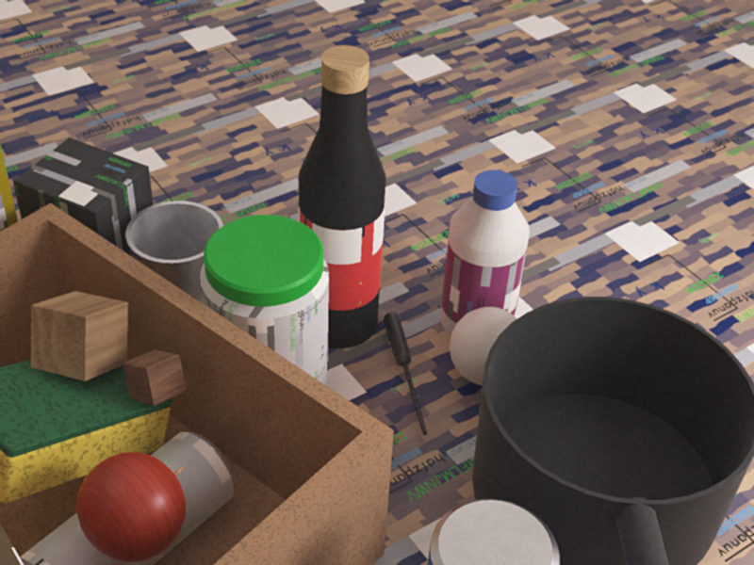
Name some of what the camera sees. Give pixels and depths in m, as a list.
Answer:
- block (78, 335): 0.666 m
- pot (614, 429): 0.785 m

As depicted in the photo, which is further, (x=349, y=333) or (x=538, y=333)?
(x=349, y=333)

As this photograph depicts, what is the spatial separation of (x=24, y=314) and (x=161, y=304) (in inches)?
5.07

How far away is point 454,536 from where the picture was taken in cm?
57.3

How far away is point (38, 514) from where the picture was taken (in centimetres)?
71.4

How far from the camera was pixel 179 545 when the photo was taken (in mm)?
701

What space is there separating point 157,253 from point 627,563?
1.328ft

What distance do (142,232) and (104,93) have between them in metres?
0.327

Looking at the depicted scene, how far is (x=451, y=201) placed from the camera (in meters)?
0.974

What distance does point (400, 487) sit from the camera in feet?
2.445

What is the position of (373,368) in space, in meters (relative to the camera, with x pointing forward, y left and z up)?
(0.824, 0.002, -0.063)

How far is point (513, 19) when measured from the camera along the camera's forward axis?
121.4cm

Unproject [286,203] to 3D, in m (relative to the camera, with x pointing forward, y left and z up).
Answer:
(0.962, 0.078, 0.068)

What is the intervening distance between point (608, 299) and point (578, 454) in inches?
4.28

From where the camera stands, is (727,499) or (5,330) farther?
(5,330)

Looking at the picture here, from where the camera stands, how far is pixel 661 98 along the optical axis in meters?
1.110

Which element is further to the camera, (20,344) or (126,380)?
(20,344)

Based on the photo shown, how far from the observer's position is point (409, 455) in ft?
2.512
